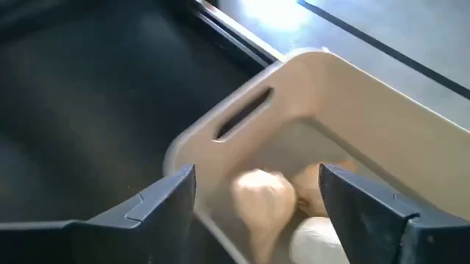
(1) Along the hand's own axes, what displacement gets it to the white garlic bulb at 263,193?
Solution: 4mm right; 35mm down; 34mm forward
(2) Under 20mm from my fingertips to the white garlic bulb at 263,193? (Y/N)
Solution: N
